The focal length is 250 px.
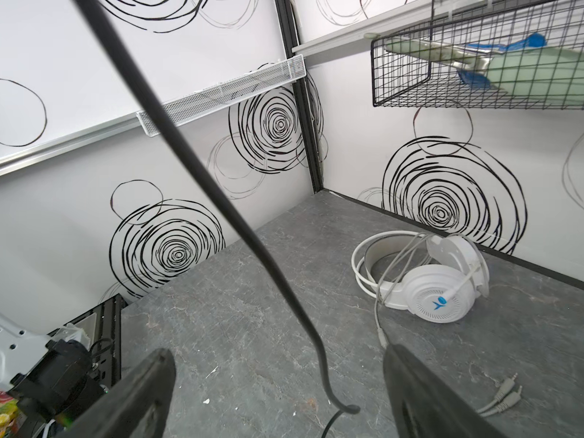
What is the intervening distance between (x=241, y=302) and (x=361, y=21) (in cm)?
62.6

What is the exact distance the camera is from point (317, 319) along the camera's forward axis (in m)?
0.471

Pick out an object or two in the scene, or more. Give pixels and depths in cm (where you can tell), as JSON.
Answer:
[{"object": "white headset", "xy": [432, 292], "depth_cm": 38.0}, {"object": "black cable", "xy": [201, 181]}]

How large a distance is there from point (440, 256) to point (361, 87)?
0.433 m

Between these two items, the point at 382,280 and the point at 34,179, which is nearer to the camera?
the point at 382,280

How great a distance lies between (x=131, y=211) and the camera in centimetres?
63.4

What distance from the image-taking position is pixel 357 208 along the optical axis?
742mm

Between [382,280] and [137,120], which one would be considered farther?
[137,120]

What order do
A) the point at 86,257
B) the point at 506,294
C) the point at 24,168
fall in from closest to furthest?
the point at 506,294, the point at 24,168, the point at 86,257

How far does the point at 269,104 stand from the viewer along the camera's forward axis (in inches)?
30.03

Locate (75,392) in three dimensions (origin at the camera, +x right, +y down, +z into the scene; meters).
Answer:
(-0.338, 0.253, 0.363)

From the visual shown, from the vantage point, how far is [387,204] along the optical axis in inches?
28.98

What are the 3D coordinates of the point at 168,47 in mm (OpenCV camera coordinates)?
(-300, -389, 573)

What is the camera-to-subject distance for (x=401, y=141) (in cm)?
62.2

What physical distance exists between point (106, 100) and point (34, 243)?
0.356 meters

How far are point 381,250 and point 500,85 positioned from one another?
0.342m

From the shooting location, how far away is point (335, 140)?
2.671 ft

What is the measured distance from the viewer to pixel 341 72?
0.673 metres
